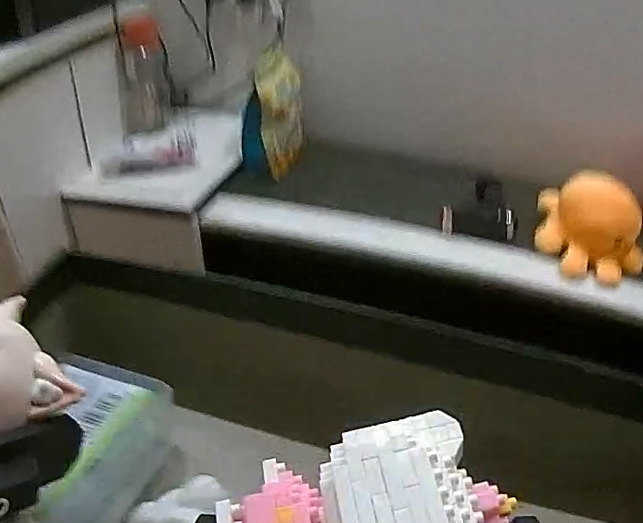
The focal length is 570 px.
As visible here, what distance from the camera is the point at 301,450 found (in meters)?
0.216

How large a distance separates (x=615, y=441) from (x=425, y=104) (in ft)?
3.271

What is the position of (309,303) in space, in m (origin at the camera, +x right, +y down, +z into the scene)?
(-0.004, 0.015, 0.211)

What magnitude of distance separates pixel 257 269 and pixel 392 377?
77.7 cm

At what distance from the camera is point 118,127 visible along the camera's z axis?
3.748ft

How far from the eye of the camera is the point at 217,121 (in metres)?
1.198

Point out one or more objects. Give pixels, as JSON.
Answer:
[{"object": "clear box", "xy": [107, 464]}]

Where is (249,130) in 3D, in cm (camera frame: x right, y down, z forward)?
(-13.4, -24.7, 104.4)

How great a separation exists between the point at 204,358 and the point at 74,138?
0.939 metres

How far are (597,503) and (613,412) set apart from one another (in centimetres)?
4.0

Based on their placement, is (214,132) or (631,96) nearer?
(631,96)

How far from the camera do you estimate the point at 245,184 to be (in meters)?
1.052

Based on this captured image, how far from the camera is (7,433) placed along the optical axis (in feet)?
0.371

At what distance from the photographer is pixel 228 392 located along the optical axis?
23.3cm

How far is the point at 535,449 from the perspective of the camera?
0.635ft

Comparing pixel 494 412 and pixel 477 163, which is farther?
pixel 477 163

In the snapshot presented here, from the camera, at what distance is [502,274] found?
2.682 feet

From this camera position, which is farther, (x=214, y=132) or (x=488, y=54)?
(x=214, y=132)
